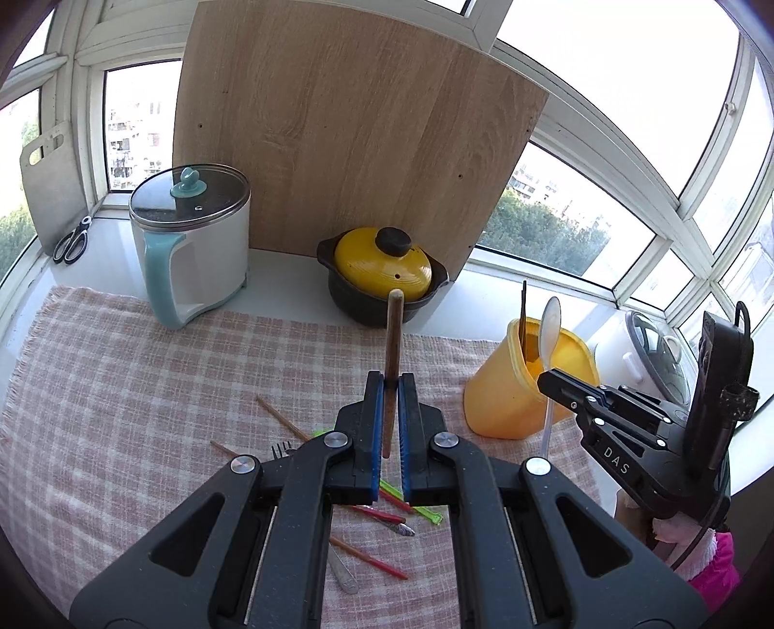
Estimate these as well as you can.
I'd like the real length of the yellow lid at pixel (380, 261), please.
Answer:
141 mm
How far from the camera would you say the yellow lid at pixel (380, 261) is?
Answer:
391 mm
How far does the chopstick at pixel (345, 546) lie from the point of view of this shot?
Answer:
224 mm
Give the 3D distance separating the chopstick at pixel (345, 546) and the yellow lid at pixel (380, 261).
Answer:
344 mm
